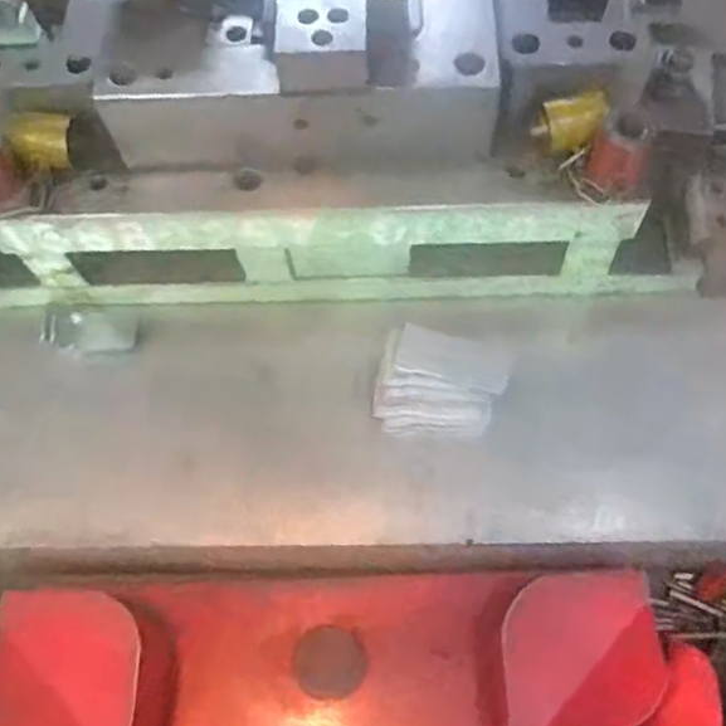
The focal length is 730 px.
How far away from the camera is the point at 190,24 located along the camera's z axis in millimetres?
546

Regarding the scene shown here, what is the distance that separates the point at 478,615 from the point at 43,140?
520mm

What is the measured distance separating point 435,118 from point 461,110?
0.019 metres

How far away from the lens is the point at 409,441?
59.6 cm

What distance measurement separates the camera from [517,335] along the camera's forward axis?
25.64 inches

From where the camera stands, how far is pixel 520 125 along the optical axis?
0.551 m

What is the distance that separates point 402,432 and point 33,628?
33.1cm

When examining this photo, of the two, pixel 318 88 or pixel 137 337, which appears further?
pixel 137 337

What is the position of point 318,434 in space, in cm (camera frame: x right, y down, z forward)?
(-3.6, 6.0, 60.8)

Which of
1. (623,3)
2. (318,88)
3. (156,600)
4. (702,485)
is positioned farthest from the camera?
(623,3)

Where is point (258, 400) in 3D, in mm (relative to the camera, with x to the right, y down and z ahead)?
(-89, 33, 625)

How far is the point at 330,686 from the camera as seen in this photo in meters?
0.636

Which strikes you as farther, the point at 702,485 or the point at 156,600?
the point at 156,600

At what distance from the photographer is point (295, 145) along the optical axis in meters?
0.552

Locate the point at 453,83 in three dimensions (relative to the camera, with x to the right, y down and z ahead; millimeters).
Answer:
(63, -191, 511)

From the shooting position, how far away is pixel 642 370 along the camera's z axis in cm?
62.7

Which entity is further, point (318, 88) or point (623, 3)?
point (623, 3)

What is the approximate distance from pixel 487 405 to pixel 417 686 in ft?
0.839

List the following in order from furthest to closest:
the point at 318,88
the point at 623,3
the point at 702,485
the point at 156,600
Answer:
the point at 623,3, the point at 156,600, the point at 702,485, the point at 318,88

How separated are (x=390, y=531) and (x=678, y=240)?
0.344 m

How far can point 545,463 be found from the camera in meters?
0.595

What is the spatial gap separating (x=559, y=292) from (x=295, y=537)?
0.313 metres

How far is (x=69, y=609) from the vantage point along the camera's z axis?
0.578m
